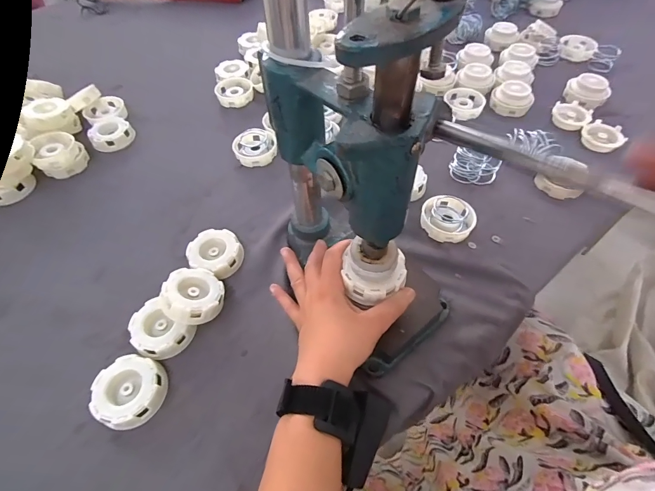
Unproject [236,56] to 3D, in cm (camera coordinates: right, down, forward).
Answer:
(-18.2, -37.9, 70.9)

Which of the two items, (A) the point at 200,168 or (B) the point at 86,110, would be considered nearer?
(A) the point at 200,168

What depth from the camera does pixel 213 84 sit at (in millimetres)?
678

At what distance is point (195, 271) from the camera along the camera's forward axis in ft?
1.328

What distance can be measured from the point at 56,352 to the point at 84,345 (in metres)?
0.030

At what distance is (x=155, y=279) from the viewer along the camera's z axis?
17.04 inches

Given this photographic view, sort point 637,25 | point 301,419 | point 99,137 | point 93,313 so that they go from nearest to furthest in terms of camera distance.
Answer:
point 301,419
point 93,313
point 99,137
point 637,25

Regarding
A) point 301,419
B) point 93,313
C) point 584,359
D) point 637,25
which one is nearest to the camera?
point 301,419

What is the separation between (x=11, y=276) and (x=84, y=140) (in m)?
0.245

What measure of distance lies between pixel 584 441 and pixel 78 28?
120.4cm

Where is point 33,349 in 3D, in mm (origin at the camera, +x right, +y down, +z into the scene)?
(-326, 116, 394)

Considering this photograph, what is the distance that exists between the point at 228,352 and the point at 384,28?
13.10 inches

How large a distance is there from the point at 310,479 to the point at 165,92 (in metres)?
0.690

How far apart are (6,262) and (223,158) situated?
314mm

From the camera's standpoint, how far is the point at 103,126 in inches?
22.99

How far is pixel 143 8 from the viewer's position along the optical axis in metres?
0.891

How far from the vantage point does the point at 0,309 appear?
1.380 feet

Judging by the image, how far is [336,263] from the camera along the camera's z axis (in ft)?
1.115

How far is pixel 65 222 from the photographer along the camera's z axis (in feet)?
1.589

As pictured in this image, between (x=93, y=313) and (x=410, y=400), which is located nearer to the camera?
(x=410, y=400)

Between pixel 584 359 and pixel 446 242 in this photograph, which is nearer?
pixel 446 242

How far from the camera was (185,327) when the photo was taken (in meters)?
0.378

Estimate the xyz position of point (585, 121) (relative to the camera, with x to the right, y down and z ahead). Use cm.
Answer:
(41.2, -19.8, 56.6)
